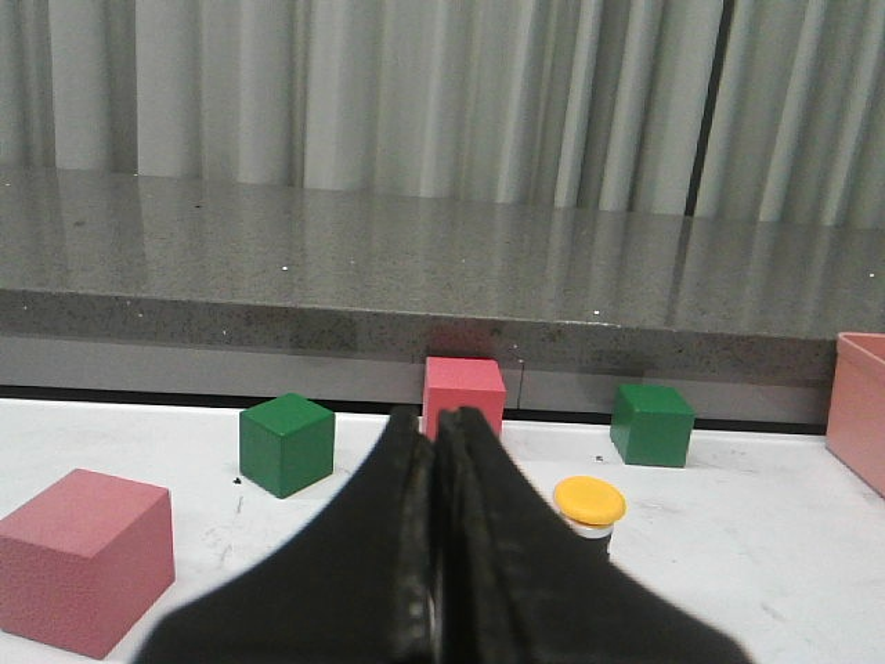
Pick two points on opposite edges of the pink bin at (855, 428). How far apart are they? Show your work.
Actual span ≈ 11.3 cm
Edges: (855, 334), (855, 471)
Span in the image = 471 − 334 = 137 px
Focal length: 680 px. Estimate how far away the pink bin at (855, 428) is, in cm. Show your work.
Depth = focal length × actual span ÷ span in the image = 680 × 11.3 ÷ 137 = 56.1 cm
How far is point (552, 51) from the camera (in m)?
1.13
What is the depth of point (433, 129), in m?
1.13
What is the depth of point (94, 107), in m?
1.11
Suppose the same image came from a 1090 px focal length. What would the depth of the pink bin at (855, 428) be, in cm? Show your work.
Depth = focal length × actual span ÷ span in the image = 1090 × 11.3 ÷ 137 = 89.9 cm
